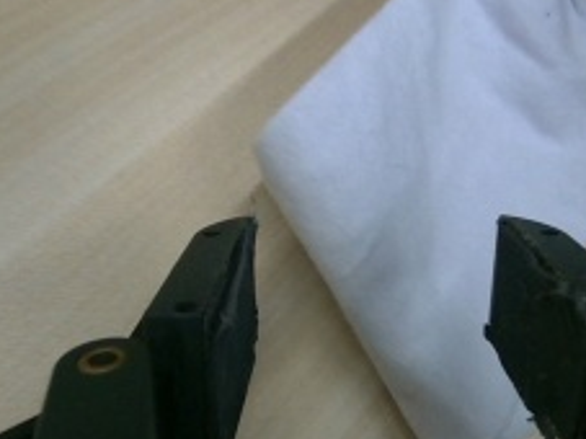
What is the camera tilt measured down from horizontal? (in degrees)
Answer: 68°
